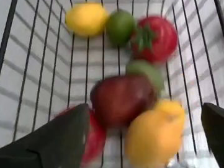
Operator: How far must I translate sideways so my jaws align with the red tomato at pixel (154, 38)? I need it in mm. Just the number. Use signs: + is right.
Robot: +27
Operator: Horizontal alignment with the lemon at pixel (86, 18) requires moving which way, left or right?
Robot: left
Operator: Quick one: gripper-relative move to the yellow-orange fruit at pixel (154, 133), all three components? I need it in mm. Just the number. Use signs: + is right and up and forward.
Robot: +17, -65, +72
